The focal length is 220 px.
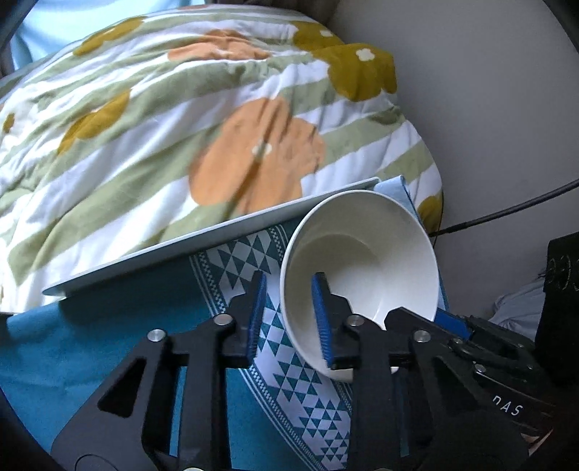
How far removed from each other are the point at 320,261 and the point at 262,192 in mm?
235

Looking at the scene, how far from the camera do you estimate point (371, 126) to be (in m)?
0.509

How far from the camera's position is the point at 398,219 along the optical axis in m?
0.141

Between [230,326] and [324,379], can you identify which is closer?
[230,326]

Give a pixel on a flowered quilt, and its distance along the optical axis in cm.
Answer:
(180, 126), 34.0 cm

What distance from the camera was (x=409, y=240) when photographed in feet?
0.466

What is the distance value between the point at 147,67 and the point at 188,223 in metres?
0.412

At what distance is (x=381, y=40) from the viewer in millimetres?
613

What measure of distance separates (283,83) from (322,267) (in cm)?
44.8

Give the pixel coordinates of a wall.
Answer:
(488, 108)

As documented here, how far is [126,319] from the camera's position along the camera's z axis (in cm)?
11.3

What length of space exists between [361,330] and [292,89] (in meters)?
0.502

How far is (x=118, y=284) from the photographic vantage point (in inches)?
4.56

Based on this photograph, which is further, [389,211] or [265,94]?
[265,94]

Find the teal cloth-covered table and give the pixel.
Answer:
(108, 362)

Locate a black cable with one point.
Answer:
(507, 210)

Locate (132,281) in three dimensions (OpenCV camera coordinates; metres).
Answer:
(-0.107, 0.041, 0.120)

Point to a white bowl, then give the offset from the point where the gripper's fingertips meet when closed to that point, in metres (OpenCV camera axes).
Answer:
[366, 261], offset (0.061, -0.003, 0.038)

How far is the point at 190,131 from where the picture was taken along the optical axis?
0.357m

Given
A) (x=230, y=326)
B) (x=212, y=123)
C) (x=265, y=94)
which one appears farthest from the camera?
(x=265, y=94)

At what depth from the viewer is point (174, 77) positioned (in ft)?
1.030

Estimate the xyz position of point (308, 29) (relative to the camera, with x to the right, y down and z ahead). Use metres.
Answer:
(0.068, -0.677, 0.569)
